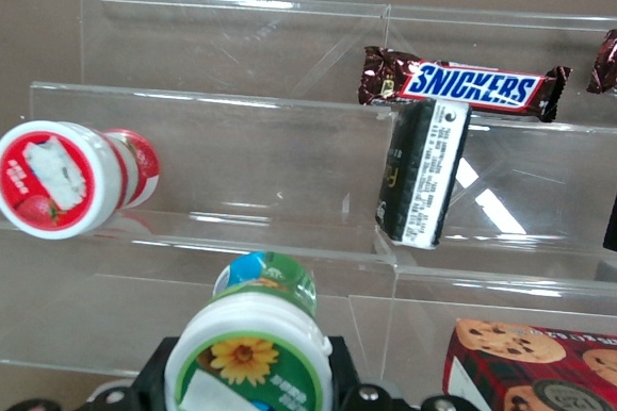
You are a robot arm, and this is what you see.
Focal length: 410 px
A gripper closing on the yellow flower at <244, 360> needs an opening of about 1.7 centimetres.
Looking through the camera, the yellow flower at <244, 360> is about 12.5 centimetres away.
